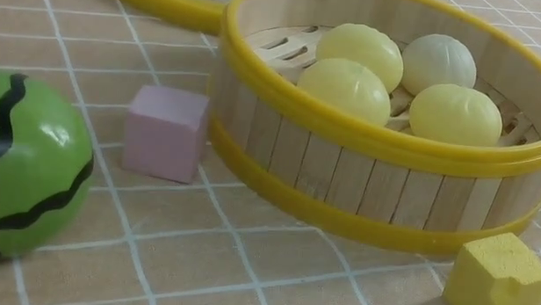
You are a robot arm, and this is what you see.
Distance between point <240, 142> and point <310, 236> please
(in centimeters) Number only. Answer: 6.6
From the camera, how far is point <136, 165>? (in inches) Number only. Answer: 16.6
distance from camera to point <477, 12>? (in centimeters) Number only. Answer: 77.7
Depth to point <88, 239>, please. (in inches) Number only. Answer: 14.7
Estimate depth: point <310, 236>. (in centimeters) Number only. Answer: 41.0
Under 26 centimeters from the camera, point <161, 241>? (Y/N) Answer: N
